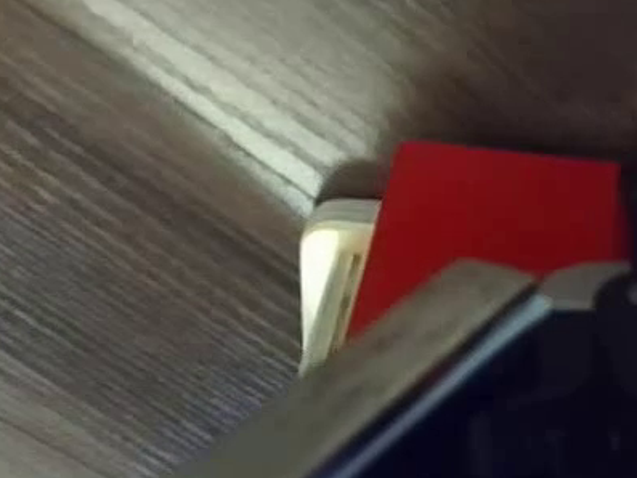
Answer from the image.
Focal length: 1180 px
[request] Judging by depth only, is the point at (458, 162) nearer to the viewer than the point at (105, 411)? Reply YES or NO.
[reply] YES
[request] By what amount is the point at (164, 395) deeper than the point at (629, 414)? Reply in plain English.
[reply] Looks like 18.4cm.
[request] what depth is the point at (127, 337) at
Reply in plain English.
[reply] It's 28.1cm away.
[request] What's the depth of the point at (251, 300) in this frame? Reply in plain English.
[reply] Looks like 26.6cm.
